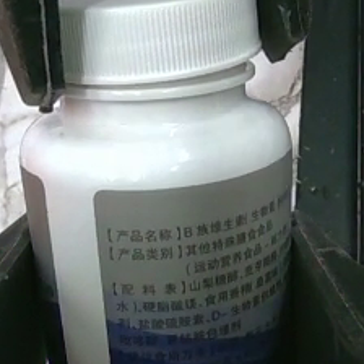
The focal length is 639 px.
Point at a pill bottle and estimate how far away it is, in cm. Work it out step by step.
Position in the image: (163, 302)
Edges: (31, 231), (289, 231)
Size in pixels = 289 − 31 = 258 px
Physical size ≈ 4.5 cm
Distance from the camera = focal length × physical size / size in pixels = 639 × 4.5 / 258 = 11.1 cm
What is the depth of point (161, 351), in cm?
10.4
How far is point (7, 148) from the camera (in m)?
0.369
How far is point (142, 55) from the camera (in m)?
0.095
